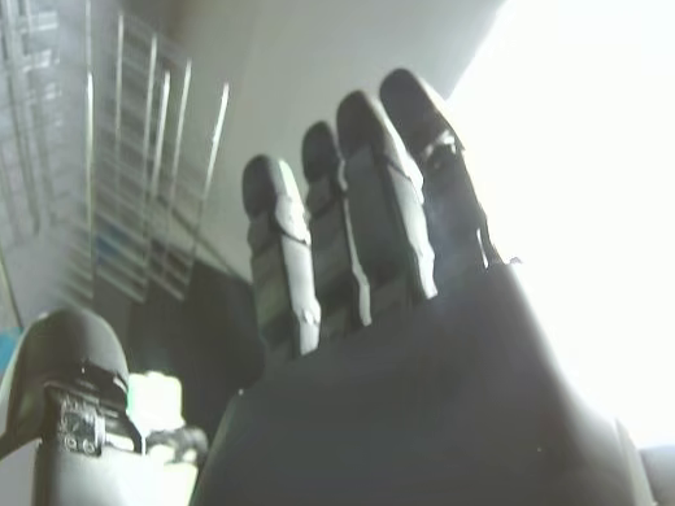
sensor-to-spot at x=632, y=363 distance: 518mm
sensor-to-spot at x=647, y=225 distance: 404mm
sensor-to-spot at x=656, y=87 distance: 334mm
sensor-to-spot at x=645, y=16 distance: 310mm
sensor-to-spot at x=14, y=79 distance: 290mm
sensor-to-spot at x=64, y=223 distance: 419mm
